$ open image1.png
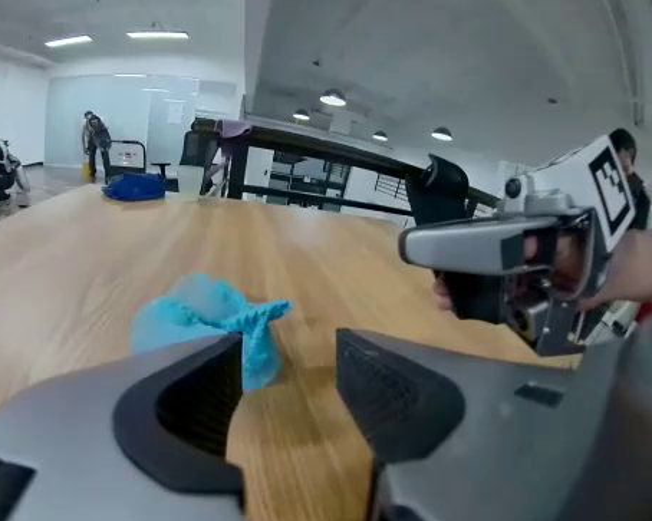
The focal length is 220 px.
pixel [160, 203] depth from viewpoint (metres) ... 0.45
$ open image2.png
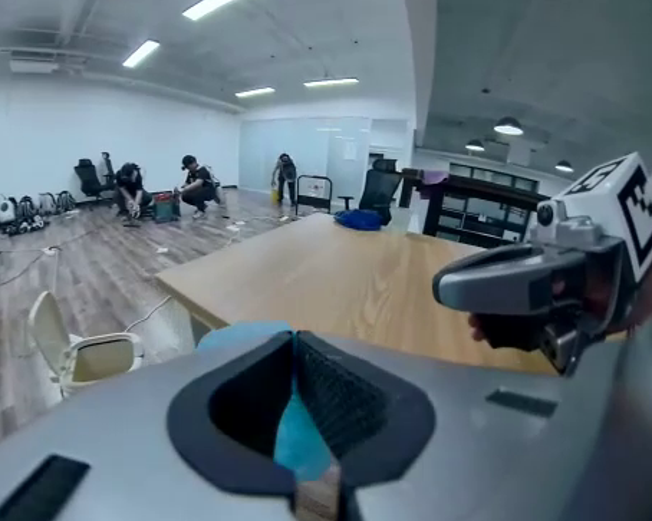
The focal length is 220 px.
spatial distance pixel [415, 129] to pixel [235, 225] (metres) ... 4.35
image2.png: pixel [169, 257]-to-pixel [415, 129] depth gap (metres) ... 2.42
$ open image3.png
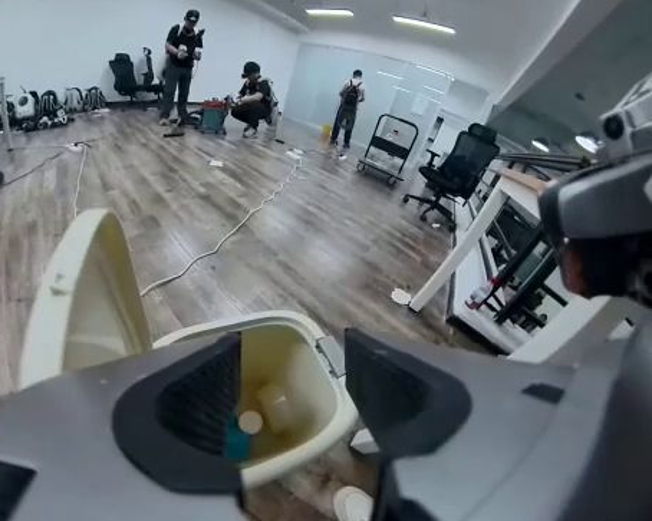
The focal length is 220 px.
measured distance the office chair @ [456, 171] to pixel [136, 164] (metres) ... 3.03
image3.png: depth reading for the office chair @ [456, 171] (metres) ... 2.08
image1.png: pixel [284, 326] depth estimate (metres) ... 0.24
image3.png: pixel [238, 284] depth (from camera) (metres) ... 0.85
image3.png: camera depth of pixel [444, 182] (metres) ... 1.97
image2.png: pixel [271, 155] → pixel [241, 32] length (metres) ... 3.27
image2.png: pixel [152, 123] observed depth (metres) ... 3.33
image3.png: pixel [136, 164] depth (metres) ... 1.16
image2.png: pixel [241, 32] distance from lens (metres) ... 2.46
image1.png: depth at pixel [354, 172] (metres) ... 7.11
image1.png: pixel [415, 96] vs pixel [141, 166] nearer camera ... pixel [141, 166]
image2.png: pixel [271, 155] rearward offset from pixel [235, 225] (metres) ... 2.54
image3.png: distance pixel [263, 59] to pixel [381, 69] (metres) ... 2.85
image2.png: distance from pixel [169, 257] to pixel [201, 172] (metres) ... 1.88
